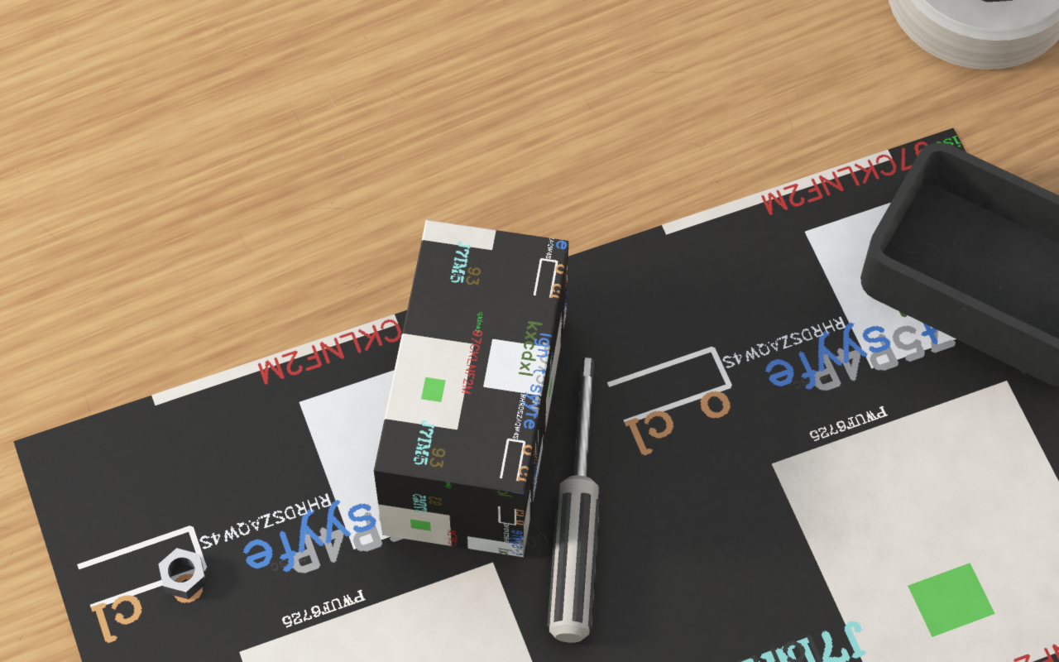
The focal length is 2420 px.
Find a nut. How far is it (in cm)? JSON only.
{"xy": [174, 563], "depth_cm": 112.1}
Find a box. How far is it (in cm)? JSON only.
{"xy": [472, 388], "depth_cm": 108.2}
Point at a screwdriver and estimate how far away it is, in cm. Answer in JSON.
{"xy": [576, 534], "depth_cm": 111.5}
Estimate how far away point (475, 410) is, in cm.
107.7
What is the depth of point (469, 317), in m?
1.097
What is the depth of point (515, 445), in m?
1.069
